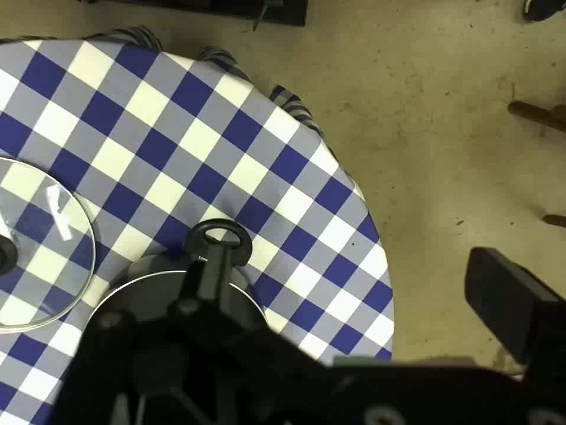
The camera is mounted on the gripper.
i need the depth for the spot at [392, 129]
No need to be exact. Looks like 140 cm.
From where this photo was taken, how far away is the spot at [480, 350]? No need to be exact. Close to 168 cm.
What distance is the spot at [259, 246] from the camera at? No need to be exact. The spot at [259, 246] sits about 63 cm away.
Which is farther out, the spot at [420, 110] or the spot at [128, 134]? Farther: the spot at [420, 110]
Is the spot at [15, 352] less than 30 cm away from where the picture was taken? no
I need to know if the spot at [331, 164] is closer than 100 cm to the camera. yes
